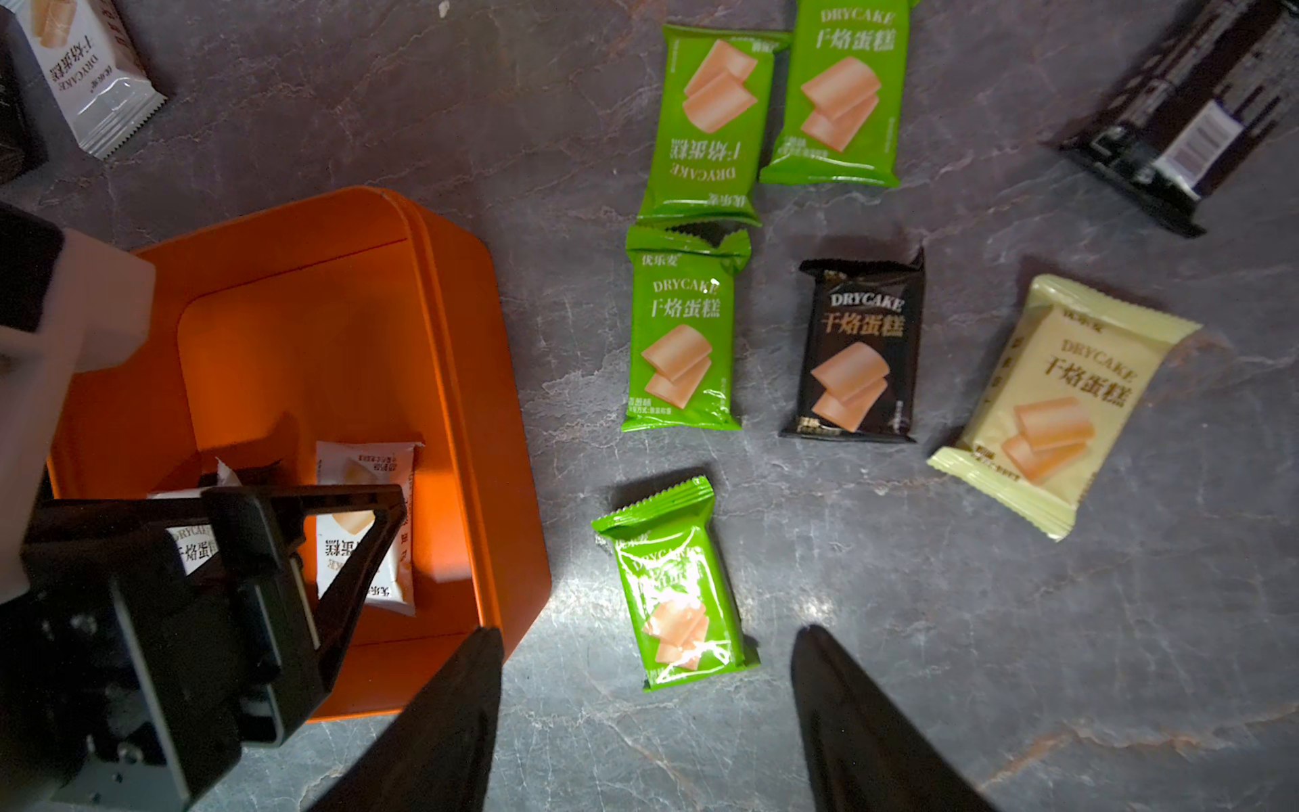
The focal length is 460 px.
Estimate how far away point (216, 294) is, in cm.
24.1
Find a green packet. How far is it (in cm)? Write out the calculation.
Location: (719, 63)
Edges: (659, 120), (763, 134)
Span in the image = sqrt((763 - 659)^2 + (134 - 120)^2) = 105 px
Real span: about 4.3 cm
Depth = focal length * real span / span in the image = 460 * 4.3 / 105 = 18.8 cm
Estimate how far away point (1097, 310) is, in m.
0.167
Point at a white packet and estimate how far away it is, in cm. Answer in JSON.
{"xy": [372, 463], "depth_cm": 22.4}
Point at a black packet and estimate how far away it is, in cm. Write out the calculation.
Location: (868, 300)
Edges: (806, 339), (918, 347)
Span in the image = sqrt((918 - 806)^2 + (347 - 339)^2) = 112 px
Real span: about 4.3 cm
Depth = focal length * real span / span in the image = 460 * 4.3 / 112 = 17.7 cm
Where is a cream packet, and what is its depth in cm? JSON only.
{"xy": [1089, 345], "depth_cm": 17.0}
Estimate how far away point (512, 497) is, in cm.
19.8
